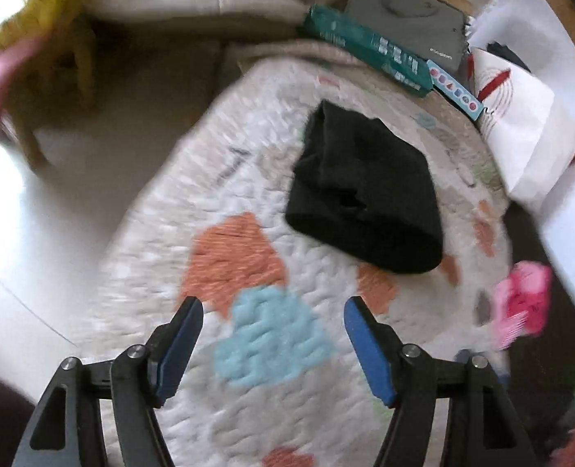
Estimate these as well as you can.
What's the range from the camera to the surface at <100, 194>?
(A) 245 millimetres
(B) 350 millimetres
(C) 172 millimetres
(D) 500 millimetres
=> D
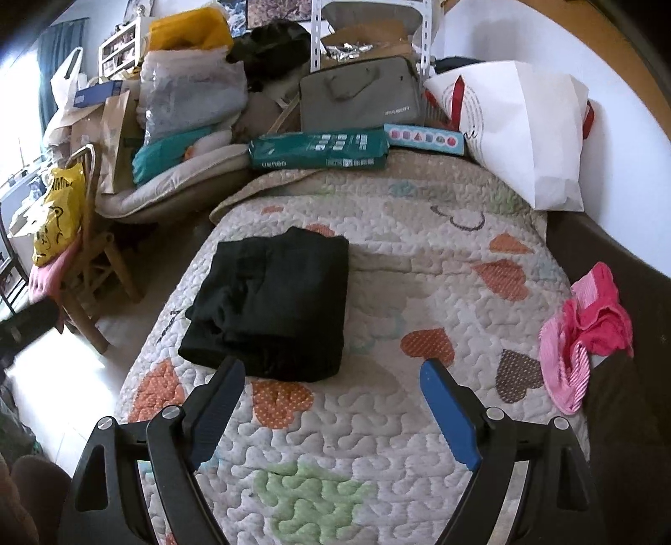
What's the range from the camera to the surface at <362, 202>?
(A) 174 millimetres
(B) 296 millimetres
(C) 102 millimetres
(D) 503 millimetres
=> D
